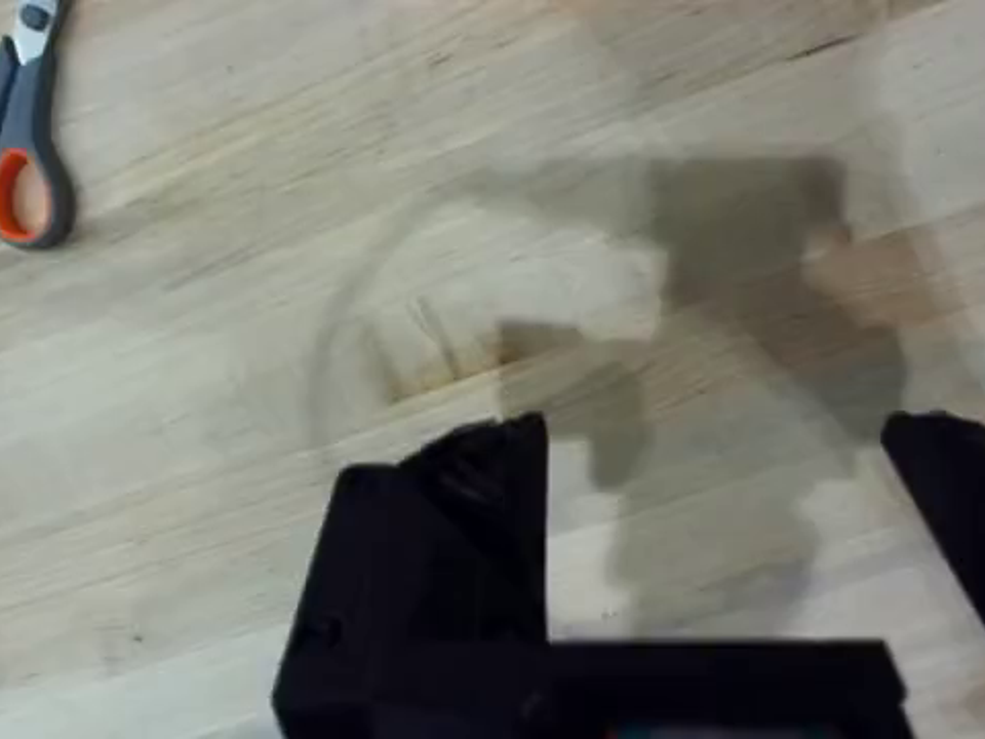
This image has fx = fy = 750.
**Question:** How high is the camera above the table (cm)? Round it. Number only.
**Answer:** 36

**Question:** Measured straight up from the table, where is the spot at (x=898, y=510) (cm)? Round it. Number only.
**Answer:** 0

